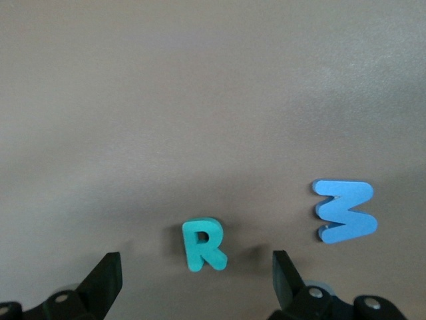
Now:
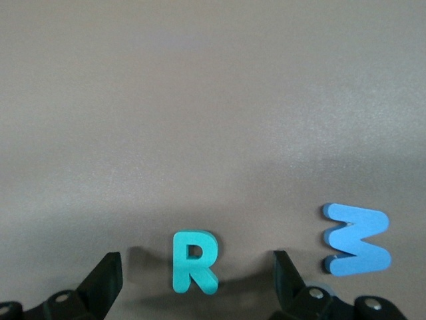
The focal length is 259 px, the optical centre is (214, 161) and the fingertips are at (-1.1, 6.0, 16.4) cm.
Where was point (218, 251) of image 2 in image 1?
[223, 234]
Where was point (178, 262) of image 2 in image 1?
[189, 247]
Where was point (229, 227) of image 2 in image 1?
[230, 208]
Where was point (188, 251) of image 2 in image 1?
[197, 237]
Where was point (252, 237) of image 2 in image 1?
[251, 216]
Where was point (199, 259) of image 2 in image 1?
[207, 243]
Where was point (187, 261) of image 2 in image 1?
[197, 245]
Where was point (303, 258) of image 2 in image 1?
[299, 230]
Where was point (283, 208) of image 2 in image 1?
[276, 188]
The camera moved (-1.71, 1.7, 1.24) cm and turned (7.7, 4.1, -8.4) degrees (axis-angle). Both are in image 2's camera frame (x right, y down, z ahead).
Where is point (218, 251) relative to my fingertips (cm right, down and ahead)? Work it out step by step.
In image 1: (223, 234)
Lens distortion: small
Corrected for the turn = (223, 234) rotated by (-7.7, -4.1, 8.4) degrees = (191, 273)
Parallax in x = 191 - 218 = -27 px
Pixels from centre = 191 - 214 = -23 px
Depth = (focal length * move right - pixels from centre * move ahead) / parallax = (259 * (-1.71) - (-23) * 1.24) / (-27) = (-442.89 - (-28.52)) / (-27) = -414.37 / (-27) = 15.3 cm
Right of the camera = (x - centre x) * depth / focal length = (218 - 214) * 15.3 / 259 = 0.2 cm
Down from the camera = (y - centre y) * depth / focal length = (251 - 161) * 15.3 / 259 = 5.3 cm
From the fingertips = (right, down, depth) - fingertips = (0.2, 5.3, 15.3) - (-1.1, 6.0, 16.4) = (1.3, -0.7, -1.1) cm
Is that point where the fingertips would close? yes
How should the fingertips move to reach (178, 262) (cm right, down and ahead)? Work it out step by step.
In image 1: (189, 247)
Lens distortion: small
Corrected for the turn = (189, 247) rotated by (-7.7, -4.1, 8.4) degrees = (152, 282)
Parallax in x = 152 - 178 = -26 px
Pixels from centre = 152 - 214 = -62 px
Depth = (focal length * move right - pixels from centre * move ahead) / parallax = (259 * (-1.71) - (-62) * 1.24) / (-26) = (-442.89 - (-76.88)) / (-26) = -366.01 / (-26) = 14.1 cm
Right of the camera = (x - centre x) * depth / focal length = (178 - 214) * 14.1 / 259 = -2.0 cm
Down from the camera = (y - centre y) * depth / focal length = (262 - 161) * 14.1 / 259 = 5.5 cm
From the fingertips = (right, down, depth) - fingertips = (-2.0, 5.5, 14.1) - (-1.1, 6.0, 16.4) = (-0.9, -0.5, -2.3) cm
Is that point where the fingertips would close? yes
